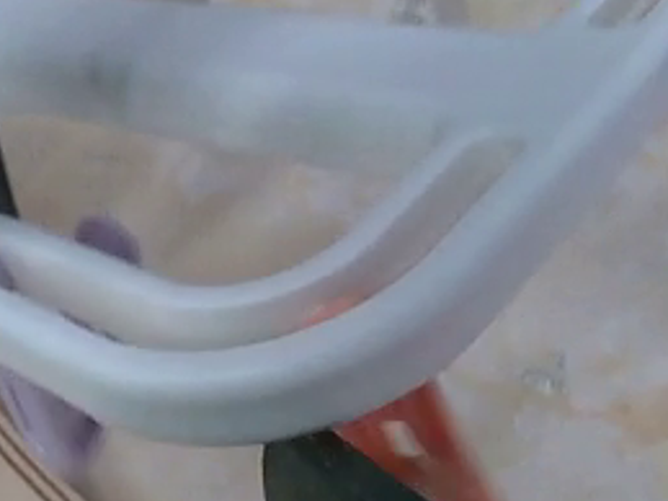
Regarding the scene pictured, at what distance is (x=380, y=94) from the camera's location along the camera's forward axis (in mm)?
162

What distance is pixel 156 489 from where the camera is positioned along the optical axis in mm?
288

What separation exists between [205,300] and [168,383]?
0.013m

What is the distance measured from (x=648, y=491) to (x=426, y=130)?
155mm

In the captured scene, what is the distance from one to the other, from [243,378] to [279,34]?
74mm

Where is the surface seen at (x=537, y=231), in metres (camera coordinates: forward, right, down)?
(0.137, 0.022, -0.002)

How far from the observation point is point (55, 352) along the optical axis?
0.133m

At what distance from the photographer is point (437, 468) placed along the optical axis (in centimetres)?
28.4

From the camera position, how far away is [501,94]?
6.08 inches

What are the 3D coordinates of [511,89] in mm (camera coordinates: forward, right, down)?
(154, 22, -21)

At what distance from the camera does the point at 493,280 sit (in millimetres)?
132

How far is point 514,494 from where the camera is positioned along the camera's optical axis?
28.1cm

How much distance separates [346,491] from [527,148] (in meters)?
0.053

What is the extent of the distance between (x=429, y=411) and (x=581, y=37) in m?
0.149

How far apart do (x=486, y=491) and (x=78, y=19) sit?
0.504ft

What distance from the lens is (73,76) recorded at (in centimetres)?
19.5

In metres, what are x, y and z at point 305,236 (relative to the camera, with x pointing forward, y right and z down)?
(0.316, -0.009, -0.004)

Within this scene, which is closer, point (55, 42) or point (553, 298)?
point (55, 42)

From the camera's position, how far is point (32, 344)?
0.448 ft
